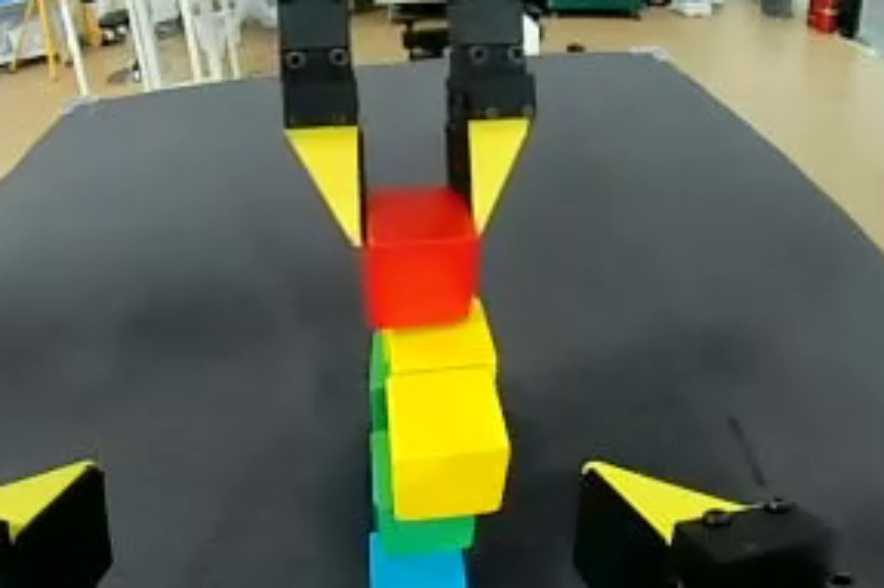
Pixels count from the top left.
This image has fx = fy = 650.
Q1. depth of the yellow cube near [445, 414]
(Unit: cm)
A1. 16.6

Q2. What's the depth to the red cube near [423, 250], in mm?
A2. 180

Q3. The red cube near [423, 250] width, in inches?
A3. 1.3

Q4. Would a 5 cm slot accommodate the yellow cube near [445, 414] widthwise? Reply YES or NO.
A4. YES

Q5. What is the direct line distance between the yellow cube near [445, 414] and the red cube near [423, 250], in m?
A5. 0.045

